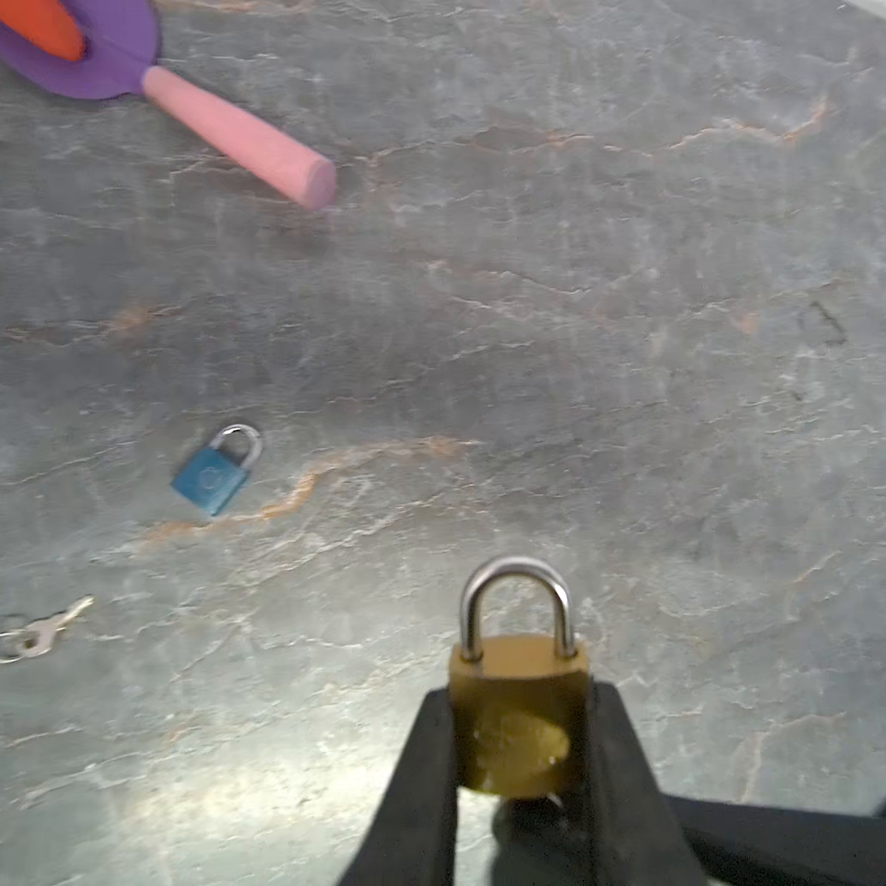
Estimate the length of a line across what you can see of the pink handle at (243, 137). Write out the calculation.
True span ~ 10.8 cm
Edge pixels: (145, 75), (334, 195)
Apparent span = sqrt((334 - 145)**2 + (195 - 75)**2) = 224 px
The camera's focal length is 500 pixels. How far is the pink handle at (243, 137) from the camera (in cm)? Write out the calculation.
Distance from the camera = focal length * true span / apparent span = 500 * 10.8 / 224 = 24.1 cm
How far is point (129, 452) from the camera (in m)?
0.241
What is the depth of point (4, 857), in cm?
21.1
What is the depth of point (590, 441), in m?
0.316
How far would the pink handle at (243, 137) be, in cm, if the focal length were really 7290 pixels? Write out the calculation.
Distance from the camera = focal length * true span / apparent span = 7290 * 10.8 / 224 = 351.5 cm
